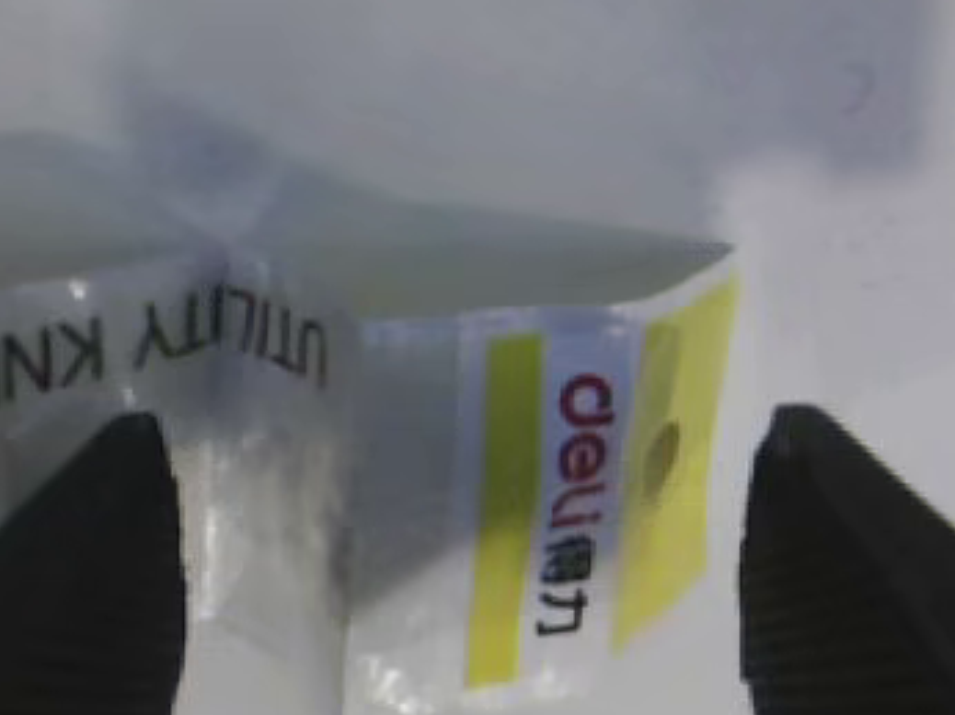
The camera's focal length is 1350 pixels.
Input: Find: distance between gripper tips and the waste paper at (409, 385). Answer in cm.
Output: The gap is 1.2 cm.
